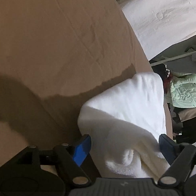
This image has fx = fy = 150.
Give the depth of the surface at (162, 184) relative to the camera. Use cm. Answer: It's about 5.6 cm away.
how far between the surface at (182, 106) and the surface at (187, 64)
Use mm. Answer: About 560 mm apart.
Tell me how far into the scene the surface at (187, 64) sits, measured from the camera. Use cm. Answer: Approximately 112.3 cm.
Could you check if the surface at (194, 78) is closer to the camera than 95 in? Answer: Yes
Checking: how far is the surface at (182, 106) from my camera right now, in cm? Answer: Close to 147.8 cm.
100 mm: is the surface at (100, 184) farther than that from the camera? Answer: No
